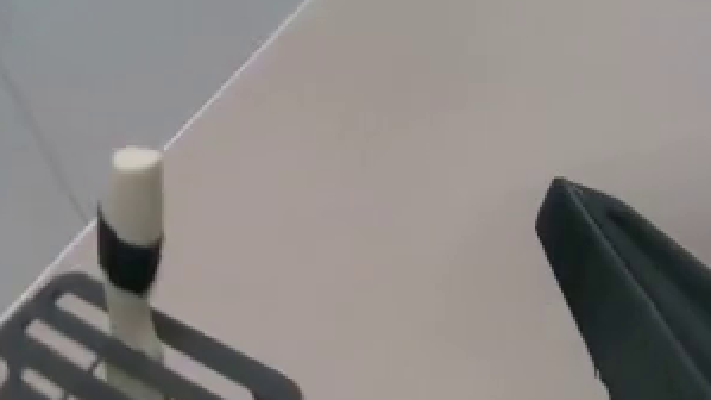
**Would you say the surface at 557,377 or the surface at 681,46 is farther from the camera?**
surface at 681,46

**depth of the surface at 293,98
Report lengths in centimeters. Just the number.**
91

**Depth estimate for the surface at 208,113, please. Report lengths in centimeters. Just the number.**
89

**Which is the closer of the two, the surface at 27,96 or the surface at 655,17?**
surface at 27,96

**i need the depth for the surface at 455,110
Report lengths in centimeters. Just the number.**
80

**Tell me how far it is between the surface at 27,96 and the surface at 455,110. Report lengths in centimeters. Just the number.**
41

